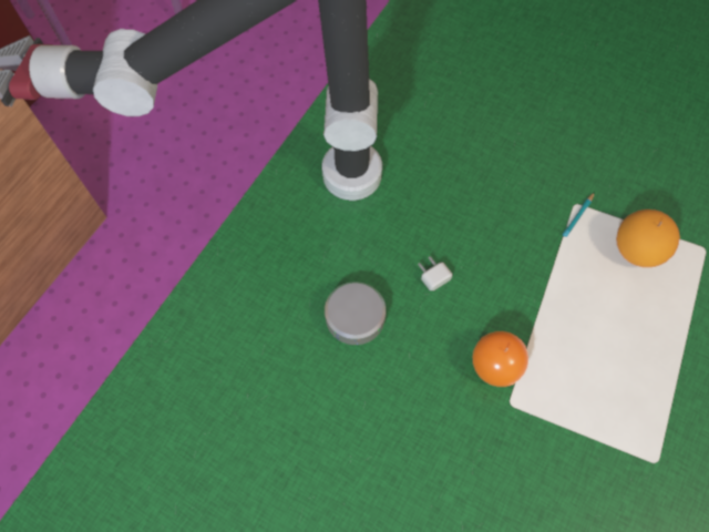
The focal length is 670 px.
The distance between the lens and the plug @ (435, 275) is ninety-seven centimetres.
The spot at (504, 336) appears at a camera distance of eighty-nine centimetres.
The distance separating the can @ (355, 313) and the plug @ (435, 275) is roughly thirteen centimetres.
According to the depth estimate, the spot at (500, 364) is eighty-seven centimetres from the camera.
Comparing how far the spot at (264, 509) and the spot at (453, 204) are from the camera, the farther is the spot at (453, 204).
